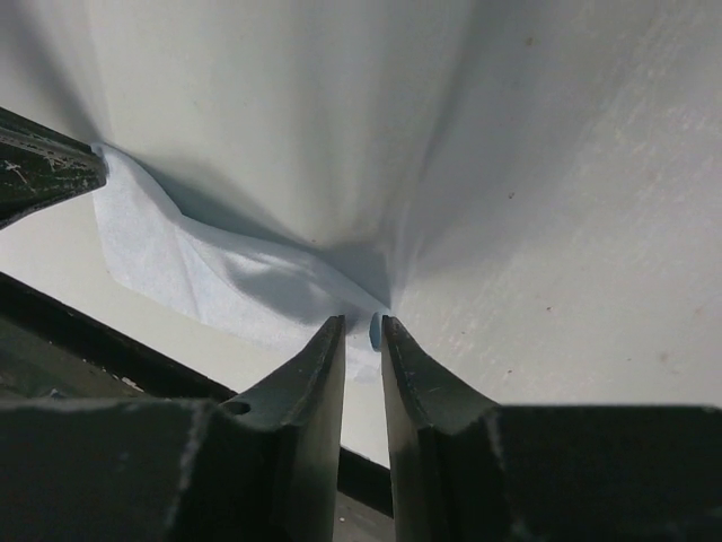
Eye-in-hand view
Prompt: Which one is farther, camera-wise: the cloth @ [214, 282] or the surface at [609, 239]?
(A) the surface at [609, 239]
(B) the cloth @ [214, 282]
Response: (B) the cloth @ [214, 282]

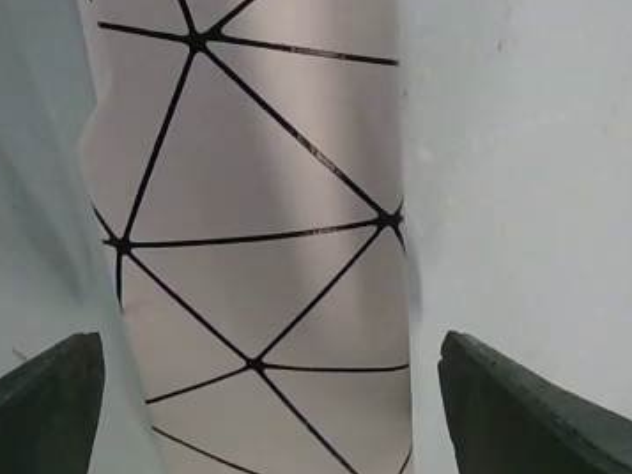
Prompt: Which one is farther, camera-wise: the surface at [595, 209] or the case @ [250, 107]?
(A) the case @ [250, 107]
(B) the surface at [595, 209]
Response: (B) the surface at [595, 209]

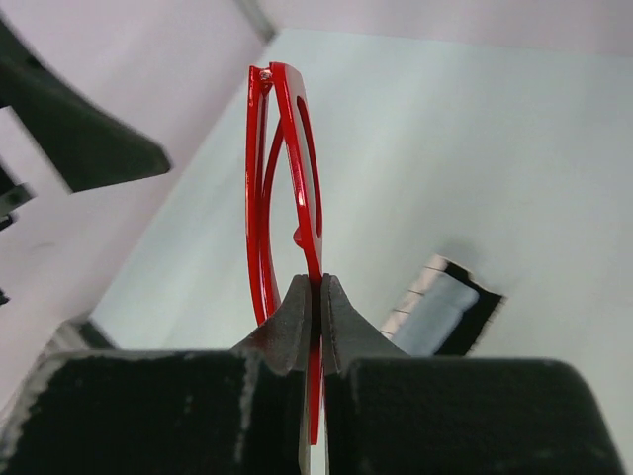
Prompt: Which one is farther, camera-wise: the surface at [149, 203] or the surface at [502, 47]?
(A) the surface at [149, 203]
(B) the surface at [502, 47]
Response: (A) the surface at [149, 203]

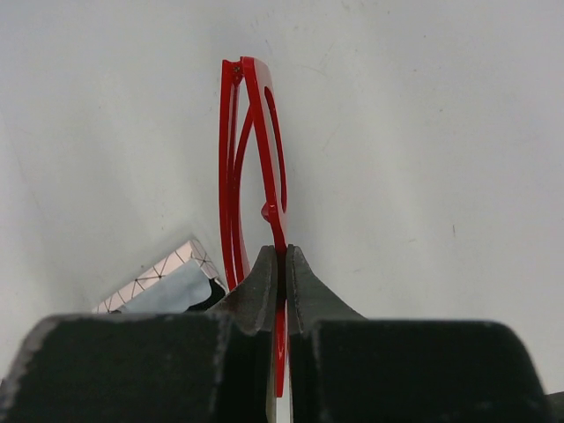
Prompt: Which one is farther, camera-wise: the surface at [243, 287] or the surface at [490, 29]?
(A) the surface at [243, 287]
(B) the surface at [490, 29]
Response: (B) the surface at [490, 29]

